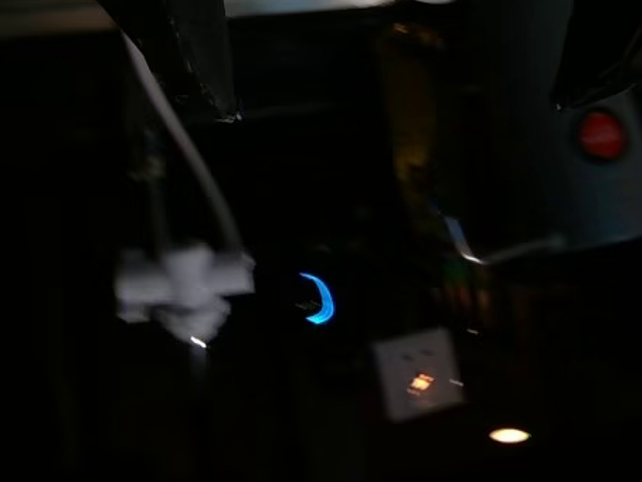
Is the wall socket at 418,366 less wide than 4.1 centimetres?
a) Yes b) No
b

Horizontally speaking, does the wall socket at 418,366 need to move left or right to be in the middle of the image?
a) right b) left
b

